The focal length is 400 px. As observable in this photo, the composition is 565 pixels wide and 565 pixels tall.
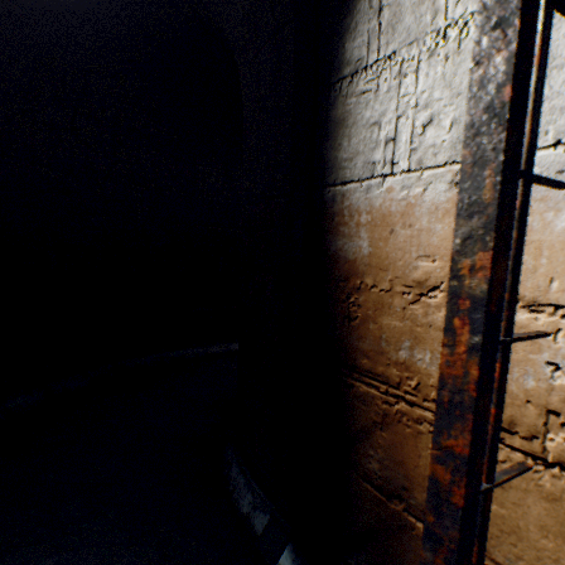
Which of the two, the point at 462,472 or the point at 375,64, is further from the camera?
the point at 375,64

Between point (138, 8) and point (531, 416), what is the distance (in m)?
3.61

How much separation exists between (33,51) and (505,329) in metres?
3.62

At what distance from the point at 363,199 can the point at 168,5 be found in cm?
266

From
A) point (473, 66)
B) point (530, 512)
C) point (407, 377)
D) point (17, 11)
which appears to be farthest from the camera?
point (17, 11)

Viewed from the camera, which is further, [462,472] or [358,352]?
[358,352]

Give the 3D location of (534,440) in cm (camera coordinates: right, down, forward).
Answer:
(56, 35, 86)

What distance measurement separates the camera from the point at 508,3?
628 mm

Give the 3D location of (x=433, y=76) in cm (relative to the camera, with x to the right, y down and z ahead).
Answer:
(40, -54, 111)

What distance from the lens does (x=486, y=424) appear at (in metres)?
0.69

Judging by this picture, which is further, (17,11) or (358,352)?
(17,11)

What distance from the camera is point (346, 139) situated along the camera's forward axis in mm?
1401

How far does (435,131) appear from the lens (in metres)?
1.10

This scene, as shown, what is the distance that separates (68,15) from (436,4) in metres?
2.96

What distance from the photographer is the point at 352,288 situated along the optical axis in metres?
1.37

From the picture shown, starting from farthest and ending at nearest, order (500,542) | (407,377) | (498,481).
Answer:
(407,377)
(500,542)
(498,481)

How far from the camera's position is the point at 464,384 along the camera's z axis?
2.22 ft

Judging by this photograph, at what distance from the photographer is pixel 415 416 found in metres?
1.14

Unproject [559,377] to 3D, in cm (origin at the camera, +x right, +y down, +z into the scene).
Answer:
(58, 20, 82)

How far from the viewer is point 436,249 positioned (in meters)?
1.09

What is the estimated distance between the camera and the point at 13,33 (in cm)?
285

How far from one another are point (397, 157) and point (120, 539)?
6.56 ft

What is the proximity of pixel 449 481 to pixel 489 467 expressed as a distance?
0.46 ft
